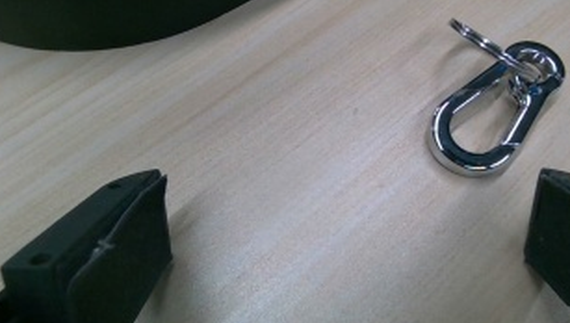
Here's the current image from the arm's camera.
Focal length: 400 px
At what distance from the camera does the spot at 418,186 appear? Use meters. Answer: It's 0.106 m away.
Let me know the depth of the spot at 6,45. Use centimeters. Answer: It's about 13.4 cm away.
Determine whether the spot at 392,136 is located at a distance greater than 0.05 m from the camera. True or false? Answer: true
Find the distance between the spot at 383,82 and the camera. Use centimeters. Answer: 12.2 cm, roughly.
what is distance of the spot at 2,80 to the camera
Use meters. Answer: Estimated at 0.127 m.
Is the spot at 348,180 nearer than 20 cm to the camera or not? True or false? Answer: true
